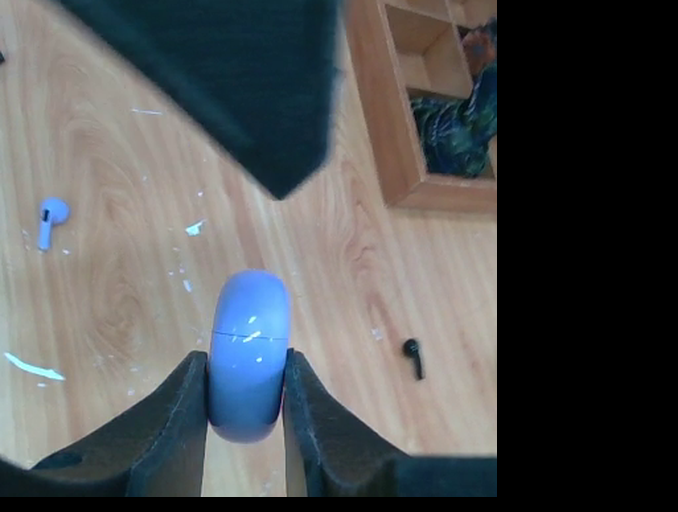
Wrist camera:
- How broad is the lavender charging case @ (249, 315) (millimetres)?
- Something like 19 mm.
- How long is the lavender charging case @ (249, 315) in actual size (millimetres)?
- Roughly 47 mm.
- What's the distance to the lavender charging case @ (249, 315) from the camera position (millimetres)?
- Estimated at 130 mm.
